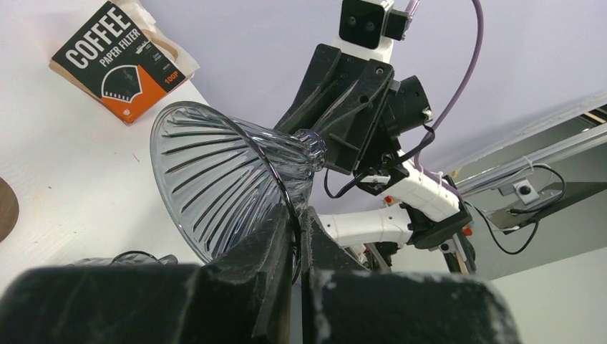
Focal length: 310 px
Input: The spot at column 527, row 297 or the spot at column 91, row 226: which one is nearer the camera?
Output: the spot at column 91, row 226
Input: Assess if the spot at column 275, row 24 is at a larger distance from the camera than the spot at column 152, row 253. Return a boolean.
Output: true
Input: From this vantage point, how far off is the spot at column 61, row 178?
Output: roughly 38.3 centimetres
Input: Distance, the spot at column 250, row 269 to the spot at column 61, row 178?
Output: roughly 42.7 centimetres
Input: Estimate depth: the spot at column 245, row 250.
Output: roughly 8.9 centimetres
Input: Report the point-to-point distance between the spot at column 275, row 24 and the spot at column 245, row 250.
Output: roughly 69.5 centimetres
